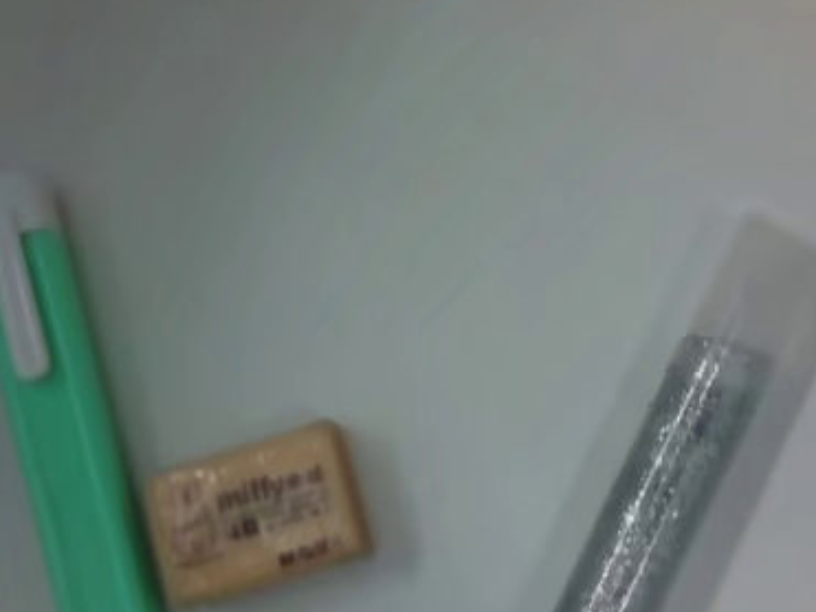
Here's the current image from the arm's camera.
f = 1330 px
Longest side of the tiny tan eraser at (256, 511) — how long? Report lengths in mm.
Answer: Approximately 33 mm.
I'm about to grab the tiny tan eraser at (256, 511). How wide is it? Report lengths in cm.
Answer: That'd be about 2.2 cm.
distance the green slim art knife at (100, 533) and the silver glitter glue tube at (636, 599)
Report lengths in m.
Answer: Roughly 0.085 m in a straight line.
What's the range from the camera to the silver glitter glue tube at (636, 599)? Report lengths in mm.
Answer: Roughly 206 mm.
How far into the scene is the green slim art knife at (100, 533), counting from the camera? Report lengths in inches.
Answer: Estimated at 8.3 in.
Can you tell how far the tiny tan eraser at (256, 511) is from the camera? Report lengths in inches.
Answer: Roughly 8.1 in.
